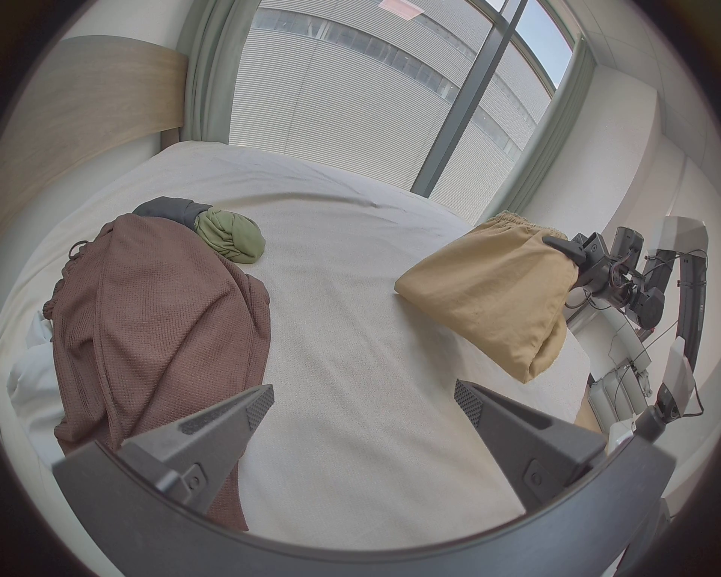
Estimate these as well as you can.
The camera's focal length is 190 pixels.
Prompt: Tell me which of the point at 490,403 and the point at 378,299 is more distant from the lens.
Response: The point at 378,299.

Prompt: What's the depth to the point at 400,396?
Response: 0.222 m.

Prompt: what depth is the point at 530,206 at
Response: 1.411 m.

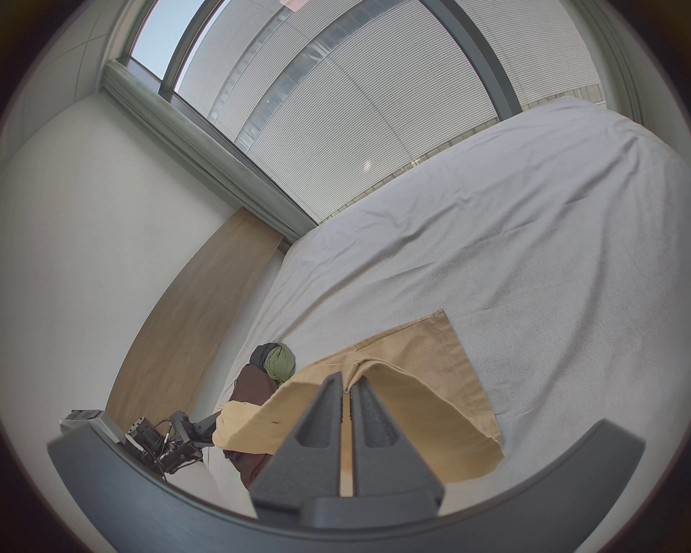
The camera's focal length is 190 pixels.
Prompt: Tell me which of the point at 270,113 and the point at 261,349 is more distant from the lens.
Response: The point at 270,113.

Prompt: What's the depth to the point at 377,176?
Response: 1.012 m.

Prompt: what depth is the point at 462,224 at
Response: 0.392 m.

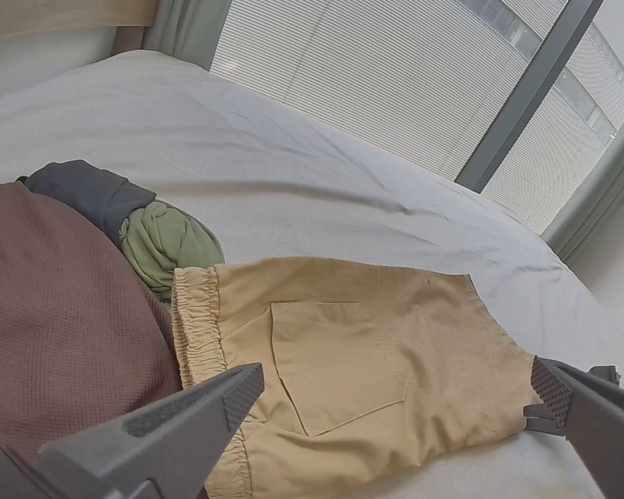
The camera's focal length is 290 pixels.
Prompt: Tell me which of the point at 441,4 and the point at 457,89 is more distant from the lens.
Response: The point at 457,89.

Prompt: What's the depth to the point at 254,170?
Response: 0.533 m.

Prompt: what depth is the point at 475,335 at
Response: 0.393 m.

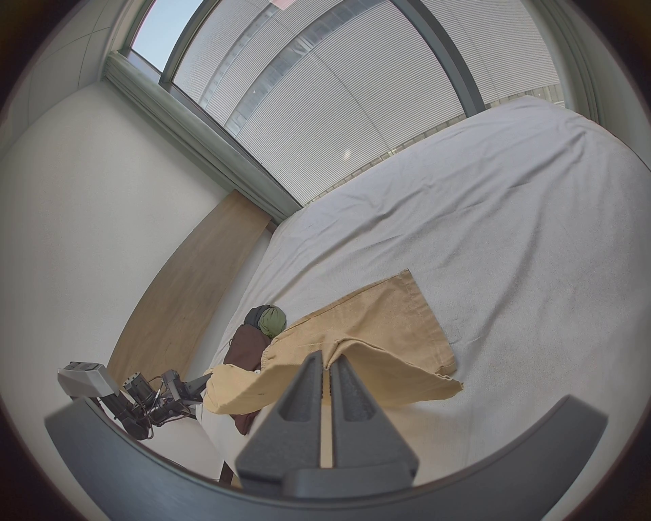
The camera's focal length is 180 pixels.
Prompt: Tell me which of the point at 247,148 and the point at 170,278 is more distant from the lens.
Response: The point at 247,148.

Prompt: What's the depth to the point at 351,206?
Response: 0.779 m.

Prompt: what depth is the point at 294,291 at
Response: 0.650 m.

